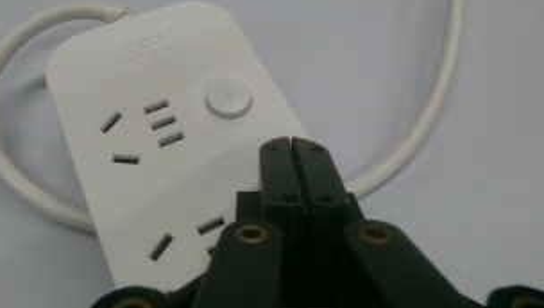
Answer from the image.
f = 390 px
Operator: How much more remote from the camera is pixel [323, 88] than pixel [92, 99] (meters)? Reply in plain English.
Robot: by 0.061 meters
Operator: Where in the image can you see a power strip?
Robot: [158, 142]
